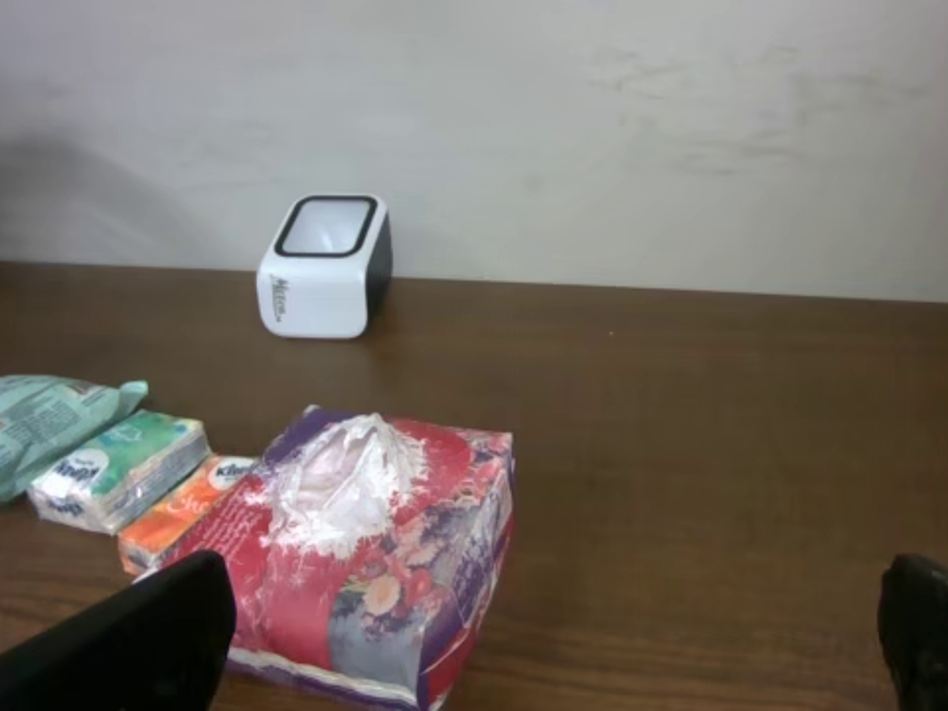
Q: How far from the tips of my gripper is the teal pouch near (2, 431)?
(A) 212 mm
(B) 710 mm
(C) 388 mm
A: C
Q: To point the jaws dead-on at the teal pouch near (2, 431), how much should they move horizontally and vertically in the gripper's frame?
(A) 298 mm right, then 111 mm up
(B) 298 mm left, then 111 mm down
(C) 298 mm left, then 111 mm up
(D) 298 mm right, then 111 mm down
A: B
